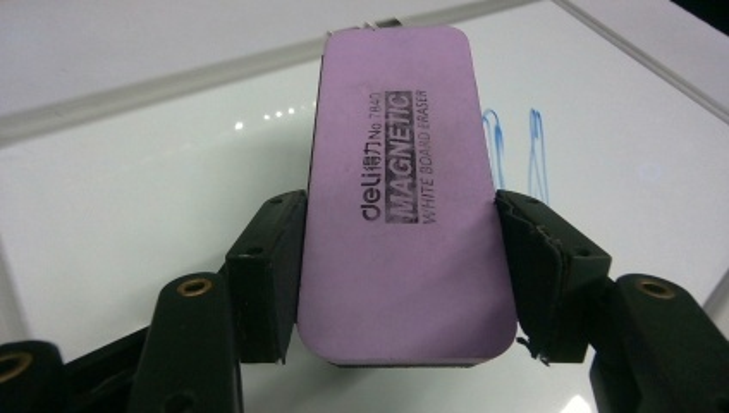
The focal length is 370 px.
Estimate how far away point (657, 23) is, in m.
0.378
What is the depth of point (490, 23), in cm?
29.5
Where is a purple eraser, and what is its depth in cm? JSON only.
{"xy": [406, 298], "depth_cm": 8.0}
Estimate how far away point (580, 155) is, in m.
0.228
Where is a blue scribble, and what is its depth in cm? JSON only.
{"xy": [537, 154], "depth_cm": 22.1}
